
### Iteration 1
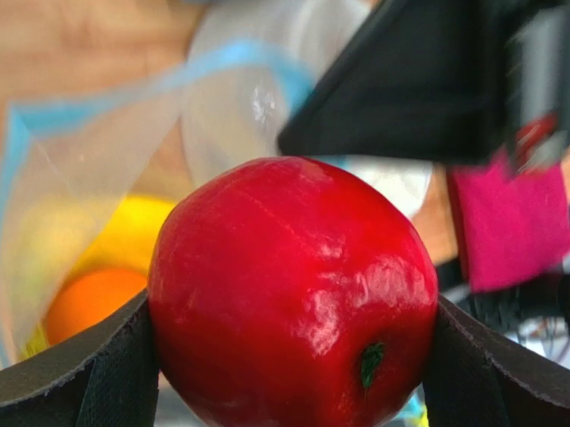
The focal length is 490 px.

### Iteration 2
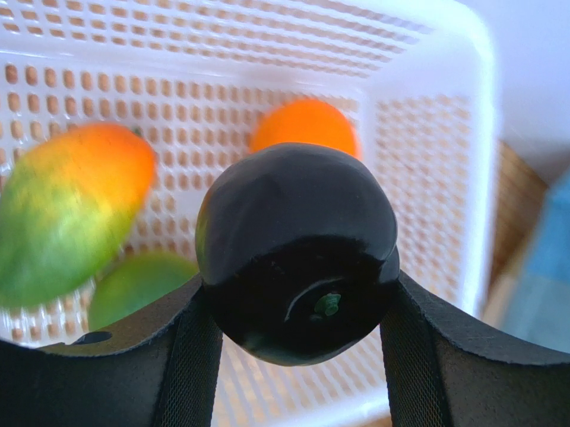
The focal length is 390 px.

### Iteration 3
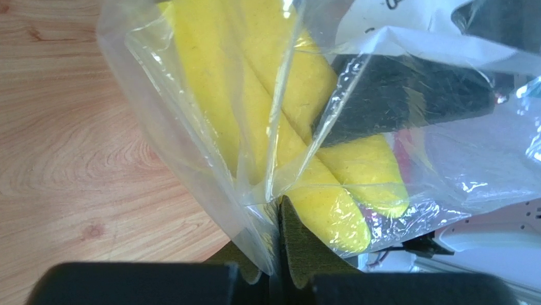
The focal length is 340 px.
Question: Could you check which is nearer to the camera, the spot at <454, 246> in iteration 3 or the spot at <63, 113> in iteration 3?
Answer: spot at <63, 113> in iteration 3

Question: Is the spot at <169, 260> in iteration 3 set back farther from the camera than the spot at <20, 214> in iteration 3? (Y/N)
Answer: Y

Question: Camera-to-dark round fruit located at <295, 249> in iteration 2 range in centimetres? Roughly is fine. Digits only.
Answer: 10

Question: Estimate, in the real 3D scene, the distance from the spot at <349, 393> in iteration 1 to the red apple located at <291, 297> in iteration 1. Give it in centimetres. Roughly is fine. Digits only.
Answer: 3

